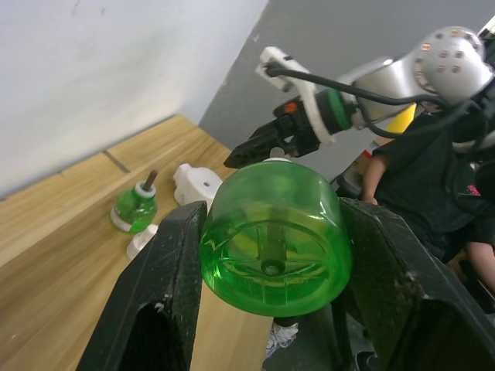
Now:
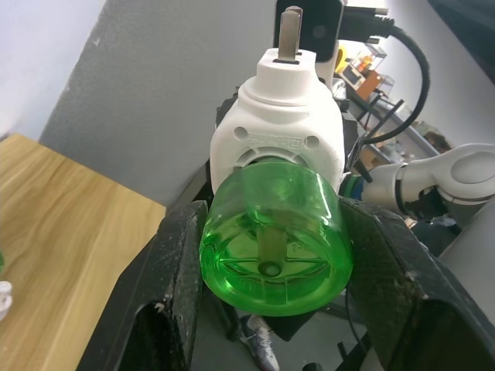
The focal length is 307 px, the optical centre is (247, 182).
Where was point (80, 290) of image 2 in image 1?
hidden
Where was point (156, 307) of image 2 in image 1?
on the gripper
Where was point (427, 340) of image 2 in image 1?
on the gripper
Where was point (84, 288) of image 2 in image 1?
hidden
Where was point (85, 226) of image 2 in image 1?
hidden
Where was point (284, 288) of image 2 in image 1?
moved
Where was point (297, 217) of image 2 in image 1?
moved
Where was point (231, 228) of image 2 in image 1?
moved
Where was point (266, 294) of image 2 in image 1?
moved
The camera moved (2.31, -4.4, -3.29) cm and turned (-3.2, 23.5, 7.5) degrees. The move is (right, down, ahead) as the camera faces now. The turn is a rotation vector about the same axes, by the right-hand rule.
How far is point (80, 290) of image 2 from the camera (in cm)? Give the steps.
Match in image 1: hidden, so can't triangulate
Estimated depth ≈ 35.6 cm
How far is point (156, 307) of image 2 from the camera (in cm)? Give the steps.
Match in image 1: it moves with the camera, so can't triangulate
Estimated depth ≈ 5.7 cm
